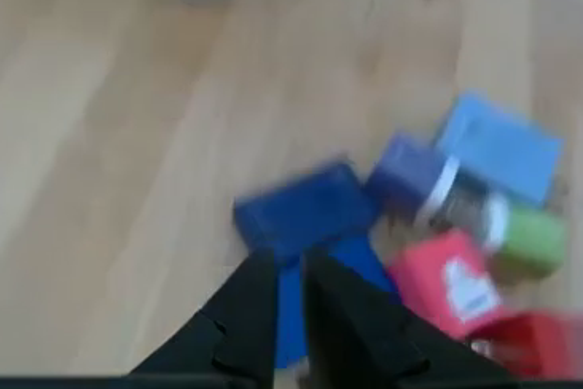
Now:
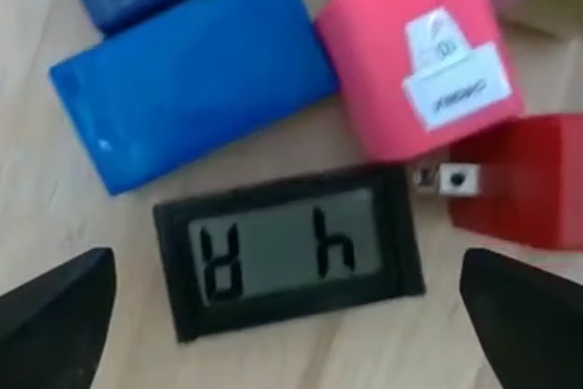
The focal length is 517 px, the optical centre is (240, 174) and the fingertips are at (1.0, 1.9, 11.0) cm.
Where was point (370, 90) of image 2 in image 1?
[428, 300]
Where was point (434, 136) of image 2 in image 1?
[466, 325]
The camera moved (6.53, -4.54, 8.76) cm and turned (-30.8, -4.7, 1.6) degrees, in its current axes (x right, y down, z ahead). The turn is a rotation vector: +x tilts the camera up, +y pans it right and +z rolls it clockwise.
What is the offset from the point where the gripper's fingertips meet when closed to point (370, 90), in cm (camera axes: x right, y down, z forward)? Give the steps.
Same point in image 1: (428, 300)
Lens distortion: small
With the camera's turn undone = (428, 300) rotated by (30.8, 4.7, -1.6) degrees = (482, 8)
Shift in x = 482 − 370 = 112 px
Pixels from centre = 482 − 240 = 242 px
Depth = (focal length × move right − pixels from centre × move ahead) ÷ shift = (517 × 6.53 − 242 × 8.76) ÷ 112 = (3376.01 − 2119.92) ÷ 112 = 1256.09 ÷ 112 = 11.2 cm
Right of the camera = (x − centre x) × depth ÷ focal length = (370 − 240) × 11.2 ÷ 517 = 2.8 cm
Down from the camera = (y − centre y) × depth ÷ focal length = (90 − 174) × 11.2 ÷ 517 = -1.8 cm
Offset = (right, down, depth) − fingertips = (2.8, -1.8, 11.2) − (1.0, 1.9, 11.0) = (1.8, -3.7, 0.2) cm
Between the fingers? no
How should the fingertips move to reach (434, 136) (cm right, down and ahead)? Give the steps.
Same point in image 1: (466, 325)
Lens distortion: small
With the camera's turn undone = (466, 325) rotated by (30.8, 4.7, -1.6) degrees = (518, 33)
Shift in y = 33 − 136 = -103 px
Pixels from centre = 33 − 174 = -141 px
Depth = (focal length × move down − pixels from centre × move ahead) ÷ shift = (517 × (-4.54) − (-141) × 8.76) ÷ (-103) = (-2347.18 − (-1235.16)) ÷ (-103) = -1112.02 ÷ (-103) = 10.8 cm
Right of the camera = (x − centre x) × depth ÷ focal length = (434 − 240) × 10.8 ÷ 517 = 4.1 cm
Down from the camera = (y − centre y) × depth ÷ focal length = (136 − 174) × 10.8 ÷ 517 = -0.8 cm
Offset = (right, down, depth) − fingertips = (4.1, -0.8, 10.8) − (1.0, 1.9, 11.0) = (3.1, -2.7, -0.2) cm
Between the fingers? no
